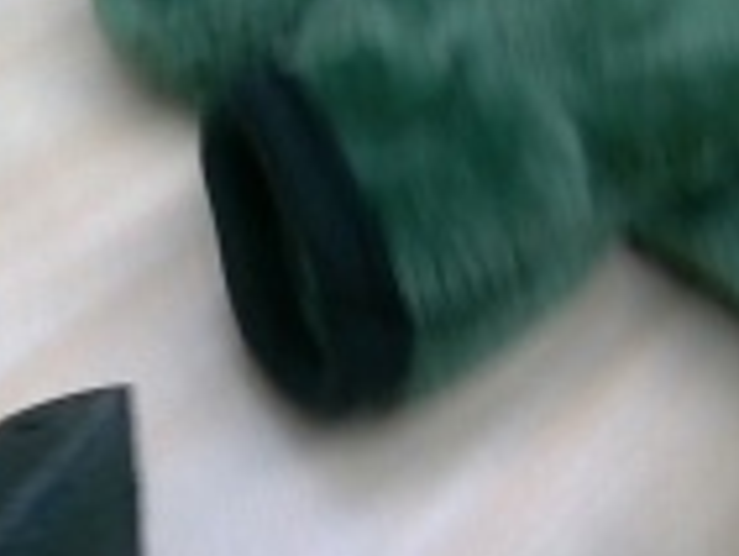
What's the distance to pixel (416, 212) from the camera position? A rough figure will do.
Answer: 152 mm or so.
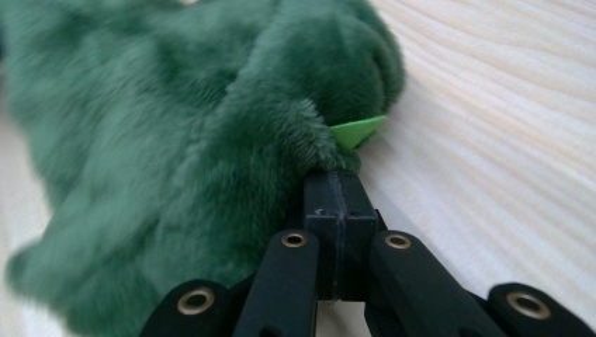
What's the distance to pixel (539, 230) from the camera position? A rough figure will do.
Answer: 112 mm or so.
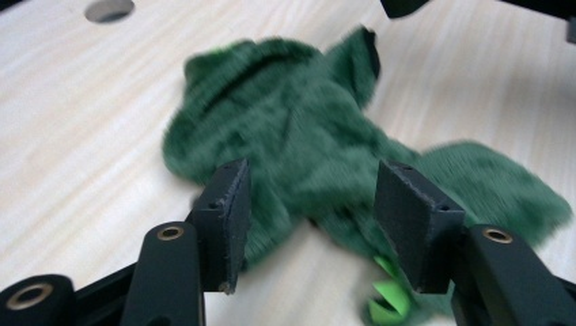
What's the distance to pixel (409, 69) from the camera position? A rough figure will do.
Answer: 270 mm or so.
